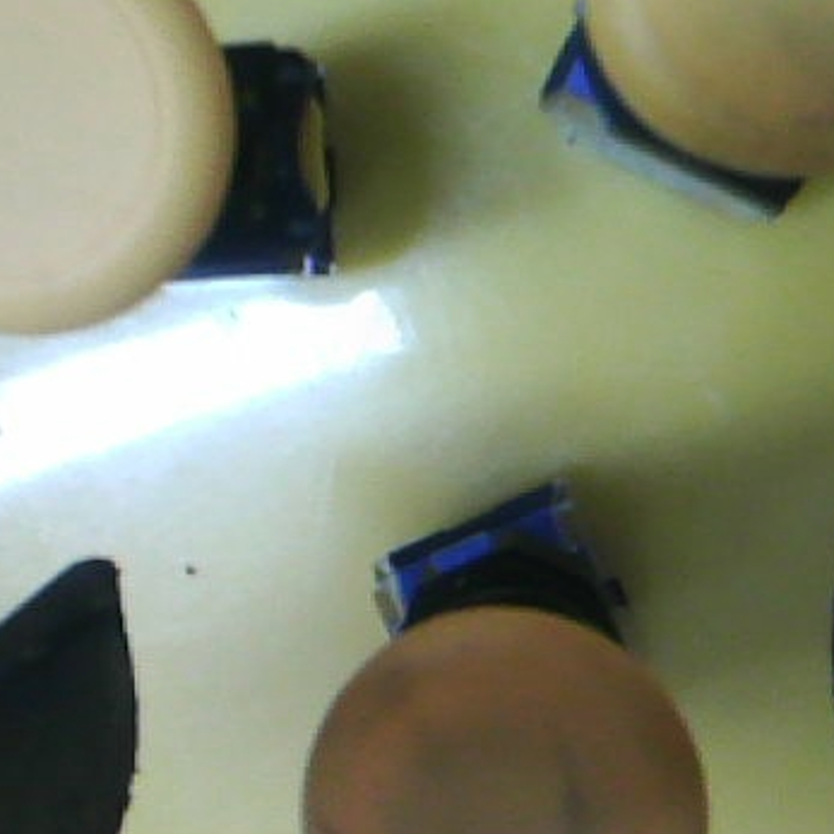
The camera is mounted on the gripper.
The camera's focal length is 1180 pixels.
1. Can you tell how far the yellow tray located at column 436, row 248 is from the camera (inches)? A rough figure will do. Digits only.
7
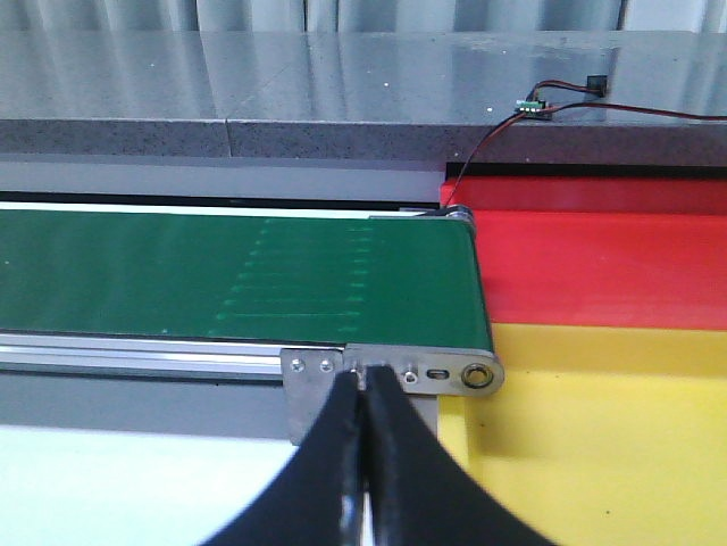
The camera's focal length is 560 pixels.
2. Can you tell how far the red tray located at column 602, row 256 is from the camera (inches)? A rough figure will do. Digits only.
19
